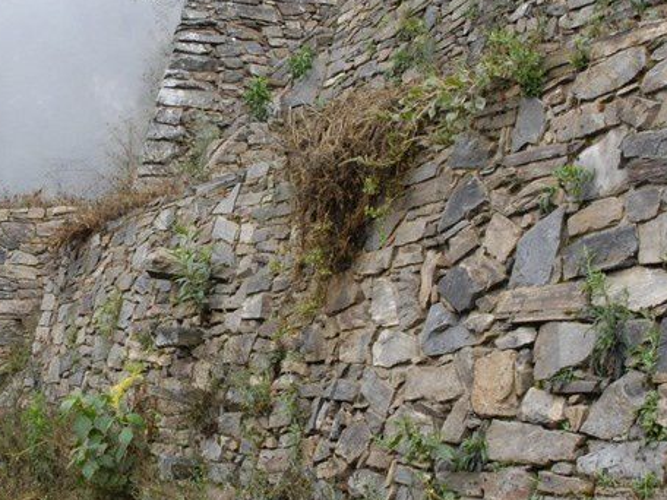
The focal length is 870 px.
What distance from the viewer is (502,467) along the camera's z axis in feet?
12.2

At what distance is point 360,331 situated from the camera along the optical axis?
16.2ft

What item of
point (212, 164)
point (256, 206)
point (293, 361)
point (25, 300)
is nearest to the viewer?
point (293, 361)

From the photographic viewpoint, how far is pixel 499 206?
4.37m

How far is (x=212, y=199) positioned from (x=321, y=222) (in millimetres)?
2055

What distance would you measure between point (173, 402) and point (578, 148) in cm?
355

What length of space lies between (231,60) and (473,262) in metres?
7.21

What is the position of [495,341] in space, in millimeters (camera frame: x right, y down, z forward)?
(729, 417, 4042)

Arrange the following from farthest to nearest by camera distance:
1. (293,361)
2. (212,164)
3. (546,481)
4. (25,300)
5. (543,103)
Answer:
1. (25,300)
2. (212,164)
3. (293,361)
4. (543,103)
5. (546,481)

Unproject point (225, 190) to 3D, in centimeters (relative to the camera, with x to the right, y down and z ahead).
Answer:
(-88, -48, 704)

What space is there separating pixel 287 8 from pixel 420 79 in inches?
248

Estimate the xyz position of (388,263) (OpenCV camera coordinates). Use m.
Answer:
(0.30, 0.08, 4.92)

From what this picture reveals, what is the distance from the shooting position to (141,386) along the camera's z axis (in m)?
6.75

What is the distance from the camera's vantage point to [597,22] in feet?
15.0

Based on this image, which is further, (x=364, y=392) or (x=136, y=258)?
(x=136, y=258)

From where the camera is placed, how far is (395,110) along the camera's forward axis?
520 cm

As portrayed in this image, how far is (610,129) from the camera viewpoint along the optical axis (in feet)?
13.2

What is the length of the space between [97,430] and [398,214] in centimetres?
295

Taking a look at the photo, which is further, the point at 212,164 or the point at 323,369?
the point at 212,164

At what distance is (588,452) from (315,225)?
2398 mm

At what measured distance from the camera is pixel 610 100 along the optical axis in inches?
162

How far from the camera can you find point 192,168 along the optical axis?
841 centimetres

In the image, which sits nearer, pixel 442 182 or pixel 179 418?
pixel 442 182
